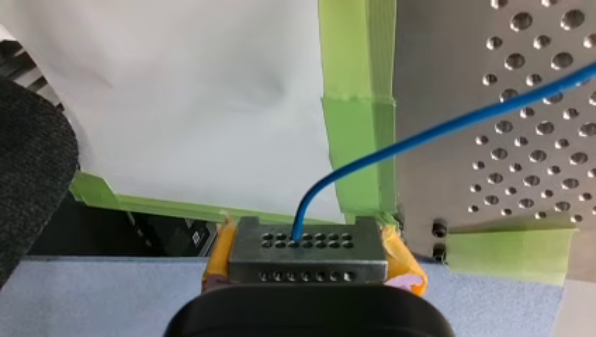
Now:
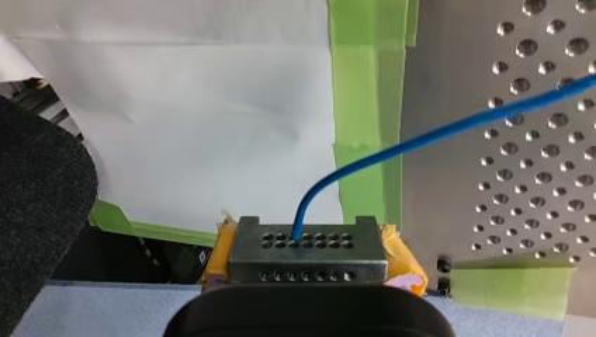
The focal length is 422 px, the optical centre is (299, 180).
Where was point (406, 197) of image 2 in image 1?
[400, 156]
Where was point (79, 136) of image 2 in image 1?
[59, 106]
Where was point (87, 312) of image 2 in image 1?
[74, 288]
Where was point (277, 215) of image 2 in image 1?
[267, 180]
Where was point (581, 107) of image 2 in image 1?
[586, 46]
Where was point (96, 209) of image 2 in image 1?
[79, 182]
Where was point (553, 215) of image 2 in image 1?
[554, 171]
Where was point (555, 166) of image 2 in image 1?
[558, 115]
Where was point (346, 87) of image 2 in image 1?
[334, 34]
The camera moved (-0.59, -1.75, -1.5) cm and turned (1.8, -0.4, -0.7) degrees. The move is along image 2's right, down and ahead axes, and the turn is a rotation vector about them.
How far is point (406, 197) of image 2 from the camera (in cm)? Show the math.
In image 1: (400, 156)
Lens distortion: small
Corrected for the turn = (400, 156) rotated by (-1.8, 0.4, 0.7) degrees = (403, 171)
Disparity in y = 171 - 197 = -26 px
Pixels from centre = 171 - 180 = -9 px
Depth = (focal length * move down - pixels from centre * move ahead) / disparity = (422 * (-1.75) - (-9) * (-1.5)) / (-26) = (-738.5 - 13.5) / (-26) = -752 / (-26) = 28.9 cm
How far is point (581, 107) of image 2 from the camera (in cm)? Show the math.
In image 1: (586, 46)
Lens distortion: small
Corrected for the turn = (586, 46) rotated by (-1.8, 0.4, 0.7) degrees = (589, 63)
Disparity in y = 63 - 107 = -44 px
Pixels from centre = 63 - 180 = -117 px
Depth = (focal length * move down - pixels from centre * move ahead) / disparity = (422 * (-1.75) - (-117) * (-1.5)) / (-44) = (-738.5 - 175.5) / (-44) = -914 / (-44) = 20.8 cm
